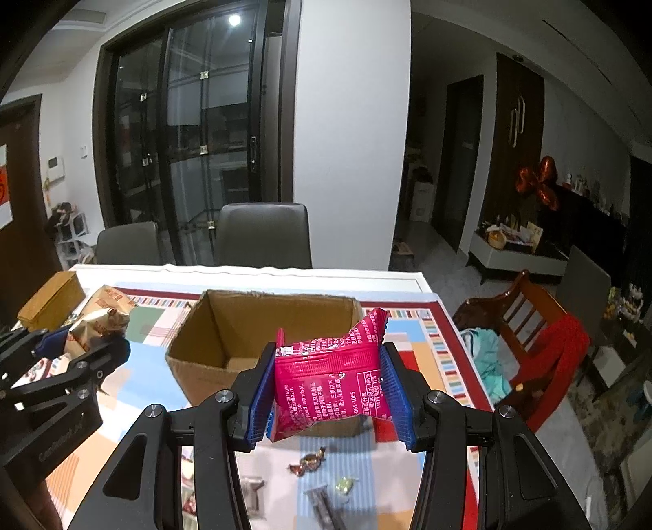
Along the viewing direction, how far away is pixel (145, 200)? 1.44 m
How far from pixel (367, 480) is pixel (227, 77)? 1.77 m
Is pixel (367, 480) more remote from the camera than pixel (525, 239)? Write 1 for yes and 0 for no. 0
How far away does pixel (413, 194) sit from the point where this was shot? 3.24 m
What distance separates pixel (323, 237) from the camera? 1.47 m
Is pixel (353, 273) located more distant from the camera compared to pixel (227, 77)? Write 1 for yes and 0 for no. 0
What is the true 3D distance from pixel (353, 273) to pixel (145, 200)? 1.72 m
For the log: distance between pixel (525, 239) and pixel (413, 194)? 1.73 m
